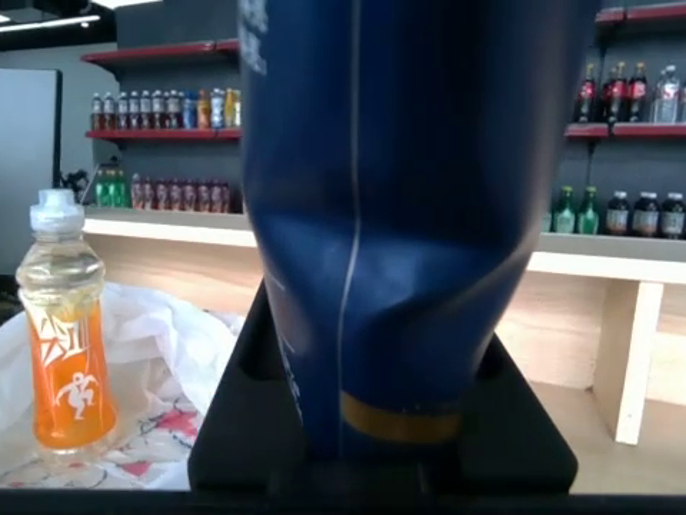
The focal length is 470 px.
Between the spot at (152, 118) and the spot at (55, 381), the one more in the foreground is the spot at (55, 381).
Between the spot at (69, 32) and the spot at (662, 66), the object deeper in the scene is the spot at (69, 32).
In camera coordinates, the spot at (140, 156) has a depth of 6.6 feet.
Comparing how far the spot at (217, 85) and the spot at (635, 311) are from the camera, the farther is the spot at (217, 85).
